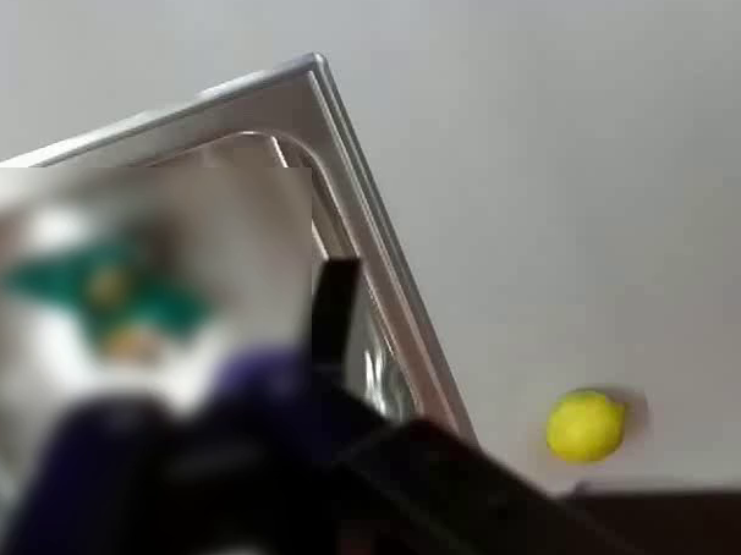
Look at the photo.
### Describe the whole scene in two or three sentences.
A rounded-corner metal basin or tray sits on a plain light grey surface, with a yellow lemon-like item off to its right. The left side is heavily blurred, showing a green shape over the metal area. Dark gripper parts cover much of the bottom of the view.

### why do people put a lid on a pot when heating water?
It traps heat and steam, so the water boils faster.

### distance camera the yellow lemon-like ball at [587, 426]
27.1 inches.

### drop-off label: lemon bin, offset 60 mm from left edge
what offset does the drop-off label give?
60 mm from left edge

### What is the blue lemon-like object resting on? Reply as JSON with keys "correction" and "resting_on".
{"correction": "the lemon-like object is yellow, not blue", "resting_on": "pale grey surface"}

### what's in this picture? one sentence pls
A wrist or gripper camera view of a pale grey surface with a shiny metal sink or tray, a yellow lemon-like object, and dark gripper parts in front, with part of the image blurred.

